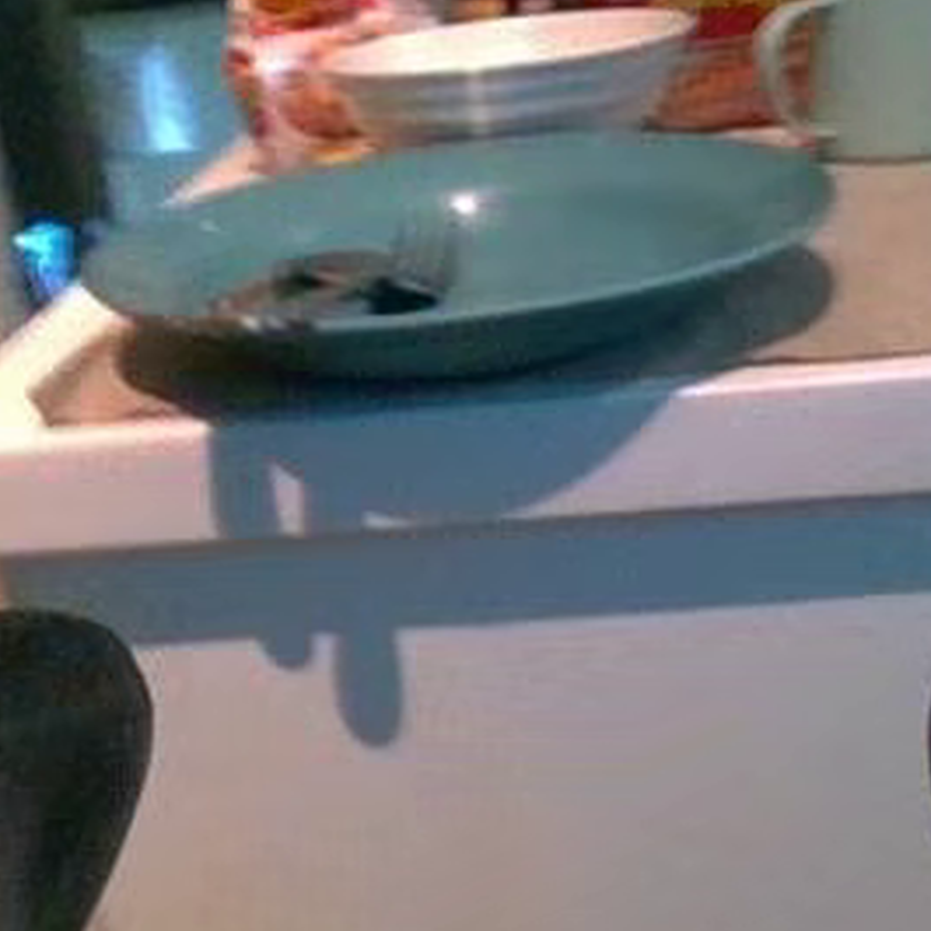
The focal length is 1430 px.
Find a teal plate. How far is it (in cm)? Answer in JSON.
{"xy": [470, 246], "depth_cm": 46.9}
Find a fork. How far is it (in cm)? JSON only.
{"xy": [327, 278], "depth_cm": 43.5}
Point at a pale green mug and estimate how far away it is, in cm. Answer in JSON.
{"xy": [901, 43], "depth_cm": 52.4}
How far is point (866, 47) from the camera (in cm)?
53.0
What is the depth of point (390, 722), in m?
0.396
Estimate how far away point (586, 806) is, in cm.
40.5
